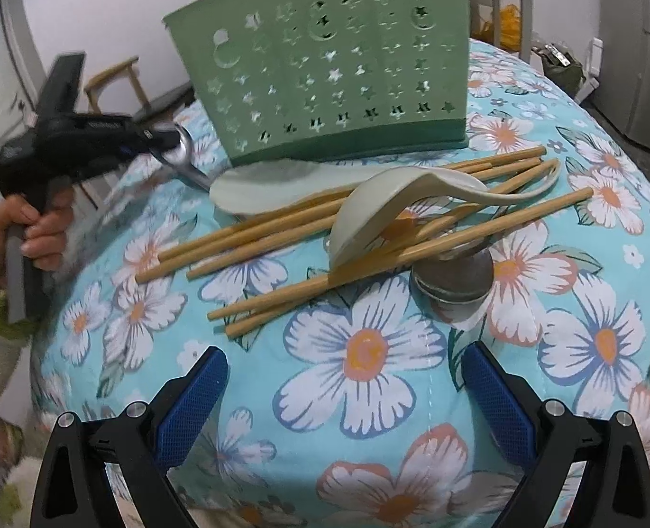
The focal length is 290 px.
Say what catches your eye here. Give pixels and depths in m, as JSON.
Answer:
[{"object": "green utensil holder", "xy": [337, 68], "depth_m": 0.150}, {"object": "cream ladle", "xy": [370, 220], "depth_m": 0.107}, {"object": "cream paddle", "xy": [270, 187], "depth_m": 0.189}]

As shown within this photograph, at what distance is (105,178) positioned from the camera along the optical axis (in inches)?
42.12

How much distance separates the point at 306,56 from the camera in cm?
14.3

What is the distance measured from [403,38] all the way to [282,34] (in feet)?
0.23

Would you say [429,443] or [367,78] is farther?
[367,78]

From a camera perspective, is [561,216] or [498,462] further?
[561,216]

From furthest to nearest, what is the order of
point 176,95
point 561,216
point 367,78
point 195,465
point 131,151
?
1. point 176,95
2. point 131,151
3. point 367,78
4. point 561,216
5. point 195,465

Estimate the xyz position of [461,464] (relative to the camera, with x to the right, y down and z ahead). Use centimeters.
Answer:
(4.8, 7.3, 7.9)

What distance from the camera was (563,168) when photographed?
146 mm

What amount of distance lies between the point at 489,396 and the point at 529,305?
5.1cm

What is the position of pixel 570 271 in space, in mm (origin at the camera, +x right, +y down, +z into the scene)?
(118, 3, 104)

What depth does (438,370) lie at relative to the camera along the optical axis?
3.90 inches

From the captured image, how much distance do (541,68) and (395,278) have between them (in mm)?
1742

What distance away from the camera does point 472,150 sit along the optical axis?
18.0 centimetres

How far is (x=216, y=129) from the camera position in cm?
18.1

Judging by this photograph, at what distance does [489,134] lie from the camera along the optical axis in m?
0.18

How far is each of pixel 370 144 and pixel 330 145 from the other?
2.8 cm

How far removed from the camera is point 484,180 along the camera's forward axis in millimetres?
154
